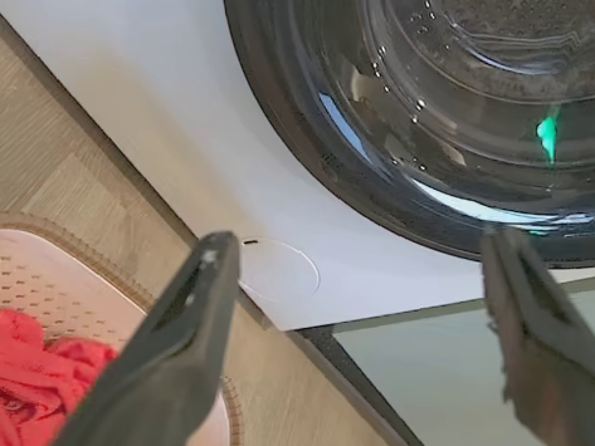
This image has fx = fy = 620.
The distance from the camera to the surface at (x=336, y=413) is 94.3cm.
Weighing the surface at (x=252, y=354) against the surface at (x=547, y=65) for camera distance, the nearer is the surface at (x=547, y=65).
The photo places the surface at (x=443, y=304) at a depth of 69.1cm.
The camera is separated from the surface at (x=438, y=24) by 46.9cm.
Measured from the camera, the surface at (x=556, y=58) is 46.6cm away.
